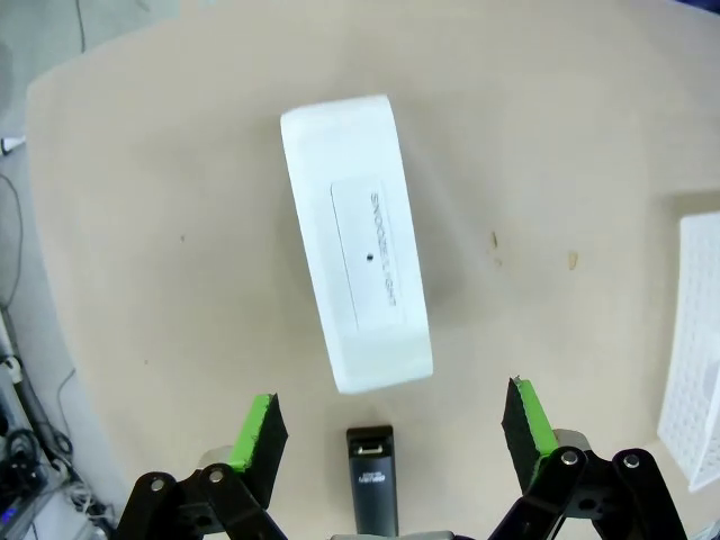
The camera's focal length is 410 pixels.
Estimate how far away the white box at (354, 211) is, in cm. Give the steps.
True size ≈ 12.9 cm
Edge pixels: (332, 101), (389, 385)
Size in pixels = √((389 - 332)² + (385 - 101)²) = 290 px
Distance from the camera = focal length · true size / size in pixels = 410 · 12.9 / 290 = 18.2 cm
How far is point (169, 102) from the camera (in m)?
0.212
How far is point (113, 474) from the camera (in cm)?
134.0
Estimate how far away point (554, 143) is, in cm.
22.4
